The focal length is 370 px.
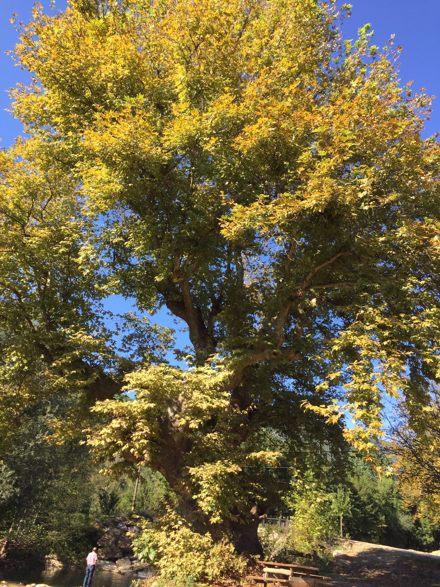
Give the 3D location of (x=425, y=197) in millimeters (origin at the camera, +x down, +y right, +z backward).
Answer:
(-2454, 5273, -9516)

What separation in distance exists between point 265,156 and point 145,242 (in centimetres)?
410

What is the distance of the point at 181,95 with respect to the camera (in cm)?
1024

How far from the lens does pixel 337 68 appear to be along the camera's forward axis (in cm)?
1237

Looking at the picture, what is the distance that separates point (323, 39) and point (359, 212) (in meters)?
7.14

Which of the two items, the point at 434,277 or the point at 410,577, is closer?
the point at 434,277

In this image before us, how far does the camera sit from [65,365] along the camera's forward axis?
1051 cm

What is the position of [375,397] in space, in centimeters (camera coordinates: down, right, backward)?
(198, 295, -704)

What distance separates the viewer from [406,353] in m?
7.24

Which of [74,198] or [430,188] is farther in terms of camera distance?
[74,198]

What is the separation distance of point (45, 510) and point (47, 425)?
15.7 feet

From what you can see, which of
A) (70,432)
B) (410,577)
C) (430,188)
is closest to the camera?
(430,188)

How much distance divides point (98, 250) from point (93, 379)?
365cm

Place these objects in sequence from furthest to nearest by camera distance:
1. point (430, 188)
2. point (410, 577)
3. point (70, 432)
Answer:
point (410, 577)
point (70, 432)
point (430, 188)

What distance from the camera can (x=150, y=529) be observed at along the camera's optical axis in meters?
8.95

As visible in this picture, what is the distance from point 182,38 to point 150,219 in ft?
17.5

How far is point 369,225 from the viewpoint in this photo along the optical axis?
1003cm

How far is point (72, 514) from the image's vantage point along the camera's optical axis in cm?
2262

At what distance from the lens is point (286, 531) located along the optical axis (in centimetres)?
2164

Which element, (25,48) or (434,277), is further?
(25,48)

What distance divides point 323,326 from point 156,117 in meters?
9.23

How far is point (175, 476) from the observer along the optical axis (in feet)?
32.6

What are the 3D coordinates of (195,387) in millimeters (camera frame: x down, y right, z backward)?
(2237, -575, -8805)
